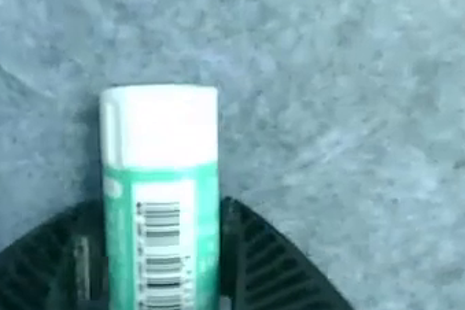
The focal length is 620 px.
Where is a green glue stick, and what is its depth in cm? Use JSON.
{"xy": [159, 129], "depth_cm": 9.6}
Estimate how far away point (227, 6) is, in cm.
10.6
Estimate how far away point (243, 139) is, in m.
0.11
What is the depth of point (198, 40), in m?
0.11
